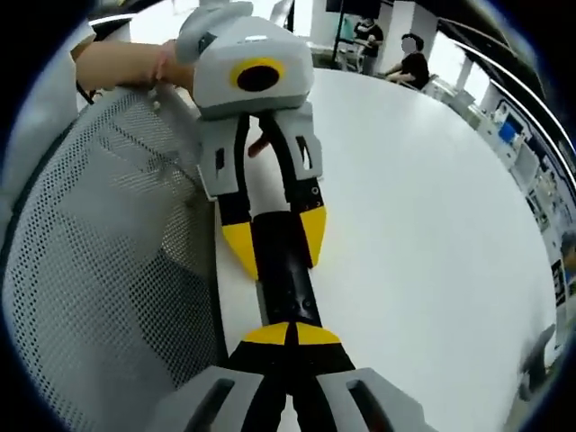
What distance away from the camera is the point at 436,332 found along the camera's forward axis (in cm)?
12.6

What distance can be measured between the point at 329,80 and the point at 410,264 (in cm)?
57.8

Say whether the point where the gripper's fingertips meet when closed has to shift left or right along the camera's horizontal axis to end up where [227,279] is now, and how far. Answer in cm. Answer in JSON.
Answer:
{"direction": "left", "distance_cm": 6.4}

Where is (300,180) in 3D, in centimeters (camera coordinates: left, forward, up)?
(-0.8, 13.5, 3.7)

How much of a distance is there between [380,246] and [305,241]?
0.263ft

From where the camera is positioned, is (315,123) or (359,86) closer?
(315,123)

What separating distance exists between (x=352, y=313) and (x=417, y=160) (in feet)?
0.90

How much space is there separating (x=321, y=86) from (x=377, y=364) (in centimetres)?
57.3

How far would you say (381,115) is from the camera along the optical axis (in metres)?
0.33

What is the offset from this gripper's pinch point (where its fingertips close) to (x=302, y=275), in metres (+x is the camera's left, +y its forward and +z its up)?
(0.001, 0.017, 0.021)

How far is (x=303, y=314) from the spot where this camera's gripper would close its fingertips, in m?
0.005

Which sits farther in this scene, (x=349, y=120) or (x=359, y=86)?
(x=359, y=86)

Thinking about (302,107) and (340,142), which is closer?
(302,107)

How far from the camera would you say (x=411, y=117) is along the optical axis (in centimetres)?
36.0

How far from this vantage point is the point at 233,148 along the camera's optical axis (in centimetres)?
12.0

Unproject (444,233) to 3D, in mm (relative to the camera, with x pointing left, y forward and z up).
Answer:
(-198, 184, -3)

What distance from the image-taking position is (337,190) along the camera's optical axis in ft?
0.67

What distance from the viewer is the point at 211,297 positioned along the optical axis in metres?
0.15

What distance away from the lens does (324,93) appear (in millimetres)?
368

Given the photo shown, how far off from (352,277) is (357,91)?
526 millimetres

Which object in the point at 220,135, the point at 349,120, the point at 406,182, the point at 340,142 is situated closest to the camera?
the point at 220,135

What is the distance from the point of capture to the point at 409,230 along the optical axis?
183 mm

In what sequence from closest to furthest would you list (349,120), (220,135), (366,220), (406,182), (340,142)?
(220,135), (366,220), (406,182), (340,142), (349,120)

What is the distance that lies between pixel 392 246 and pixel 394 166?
0.14m

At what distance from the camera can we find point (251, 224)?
0.456ft

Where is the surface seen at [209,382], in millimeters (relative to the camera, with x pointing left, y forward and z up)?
(26, 43, -50)

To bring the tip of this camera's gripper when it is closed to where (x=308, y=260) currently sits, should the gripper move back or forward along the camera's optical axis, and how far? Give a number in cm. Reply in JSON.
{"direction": "forward", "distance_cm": 2.8}
